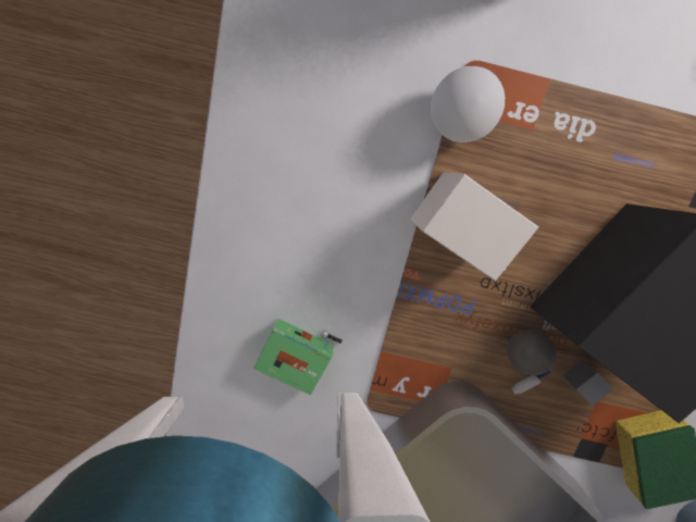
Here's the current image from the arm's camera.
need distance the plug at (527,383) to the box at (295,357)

about 0.237 metres

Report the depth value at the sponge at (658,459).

about 0.375 metres

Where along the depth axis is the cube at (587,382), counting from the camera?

about 0.365 metres

